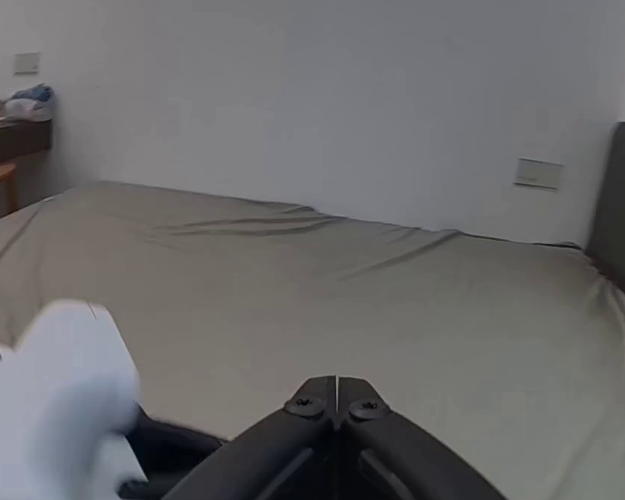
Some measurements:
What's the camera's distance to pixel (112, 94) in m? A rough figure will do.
Somewhere near 1.5m.
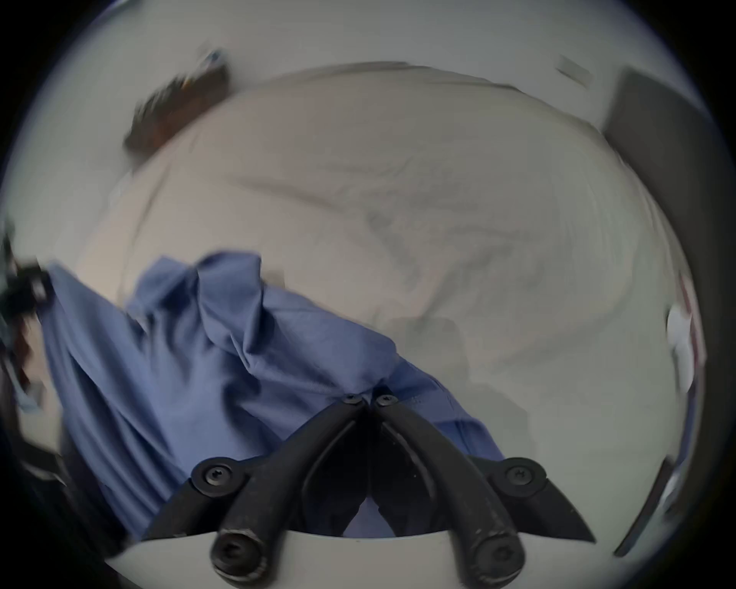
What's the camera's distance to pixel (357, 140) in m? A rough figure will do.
Somewhere near 0.3m.
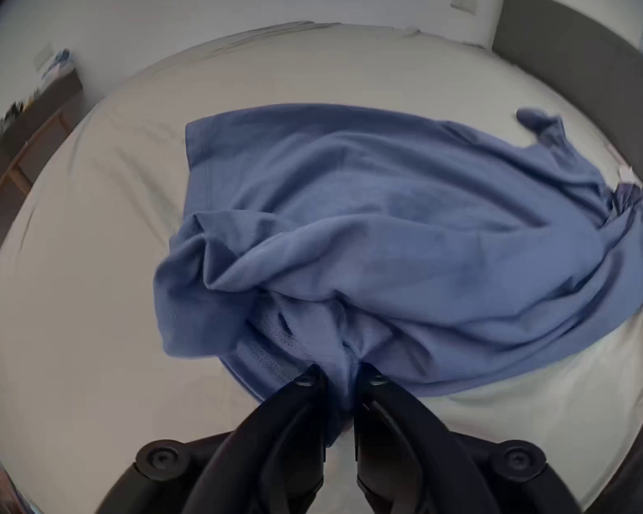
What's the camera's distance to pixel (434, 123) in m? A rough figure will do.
Somewhere near 0.2m.
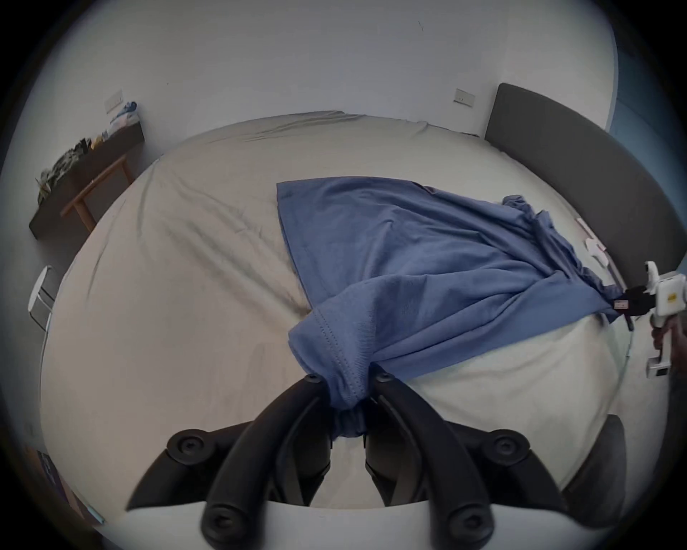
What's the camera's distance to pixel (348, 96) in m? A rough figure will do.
Somewhere near 0.8m.
